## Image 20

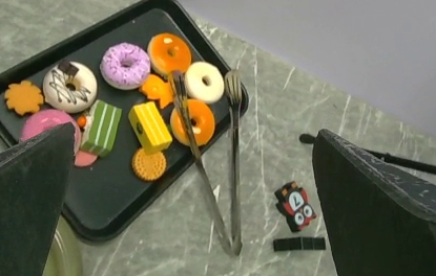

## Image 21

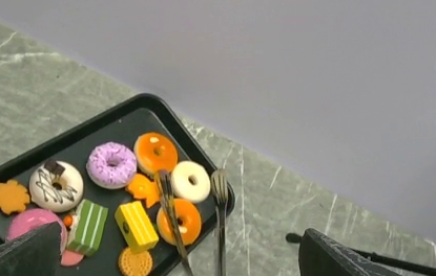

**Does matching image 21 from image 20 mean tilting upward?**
Yes

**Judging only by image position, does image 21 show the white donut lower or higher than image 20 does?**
Lower

